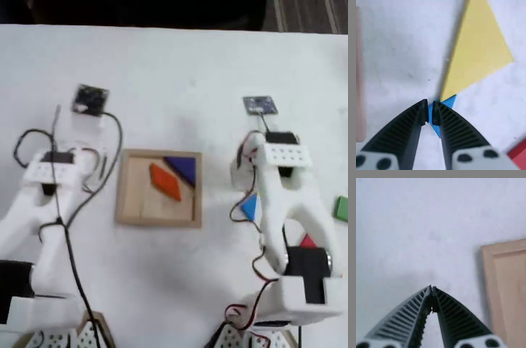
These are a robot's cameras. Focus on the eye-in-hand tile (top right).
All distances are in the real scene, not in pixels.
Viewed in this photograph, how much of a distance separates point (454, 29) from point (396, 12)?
0.045m

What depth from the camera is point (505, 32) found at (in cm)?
12.0

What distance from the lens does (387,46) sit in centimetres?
12.7

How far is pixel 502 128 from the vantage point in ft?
0.487

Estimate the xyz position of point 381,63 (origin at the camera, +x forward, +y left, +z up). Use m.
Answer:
(0.132, 0.049, 0.018)

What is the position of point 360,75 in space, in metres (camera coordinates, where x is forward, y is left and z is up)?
(0.130, 0.065, 0.008)

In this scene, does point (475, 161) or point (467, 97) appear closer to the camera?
point (475, 161)

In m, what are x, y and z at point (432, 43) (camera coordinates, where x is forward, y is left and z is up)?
(0.125, 0.007, 0.033)

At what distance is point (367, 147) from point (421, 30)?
0.087 m

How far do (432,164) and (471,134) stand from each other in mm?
98

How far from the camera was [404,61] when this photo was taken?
0.130m

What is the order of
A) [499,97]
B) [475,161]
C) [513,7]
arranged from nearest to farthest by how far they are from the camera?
1. [475,161]
2. [513,7]
3. [499,97]

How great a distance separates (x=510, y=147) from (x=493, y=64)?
0.087m

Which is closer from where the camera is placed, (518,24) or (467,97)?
(518,24)

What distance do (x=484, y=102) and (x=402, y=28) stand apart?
0.298ft

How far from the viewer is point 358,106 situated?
13.9 cm

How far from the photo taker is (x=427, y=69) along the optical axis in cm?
13.2

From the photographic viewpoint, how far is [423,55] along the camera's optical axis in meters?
0.128

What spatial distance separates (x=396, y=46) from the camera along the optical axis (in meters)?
0.127

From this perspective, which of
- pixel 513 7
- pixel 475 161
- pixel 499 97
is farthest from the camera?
pixel 499 97

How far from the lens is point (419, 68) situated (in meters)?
0.132

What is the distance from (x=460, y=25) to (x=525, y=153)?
5.11 inches
